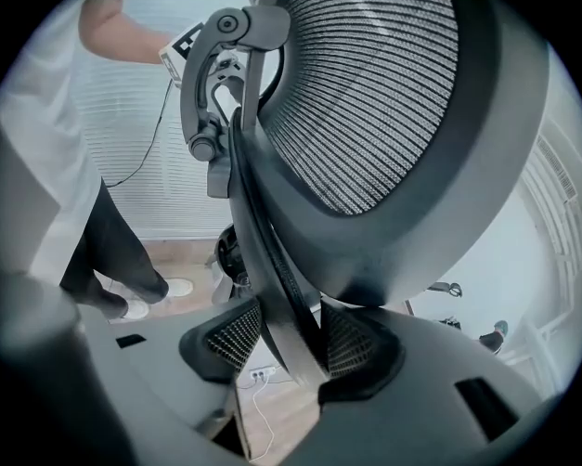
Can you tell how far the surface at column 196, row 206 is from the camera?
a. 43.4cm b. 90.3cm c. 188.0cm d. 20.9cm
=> b
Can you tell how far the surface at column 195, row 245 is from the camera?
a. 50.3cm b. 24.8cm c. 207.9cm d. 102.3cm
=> d
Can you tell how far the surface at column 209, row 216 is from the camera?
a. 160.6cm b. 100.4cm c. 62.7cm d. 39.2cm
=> b
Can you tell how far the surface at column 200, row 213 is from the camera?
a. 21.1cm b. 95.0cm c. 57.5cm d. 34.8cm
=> b
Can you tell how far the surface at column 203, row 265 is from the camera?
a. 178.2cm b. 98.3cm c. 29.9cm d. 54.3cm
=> b
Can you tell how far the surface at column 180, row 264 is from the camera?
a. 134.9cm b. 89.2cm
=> b
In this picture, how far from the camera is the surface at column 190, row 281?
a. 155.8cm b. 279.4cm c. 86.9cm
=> c
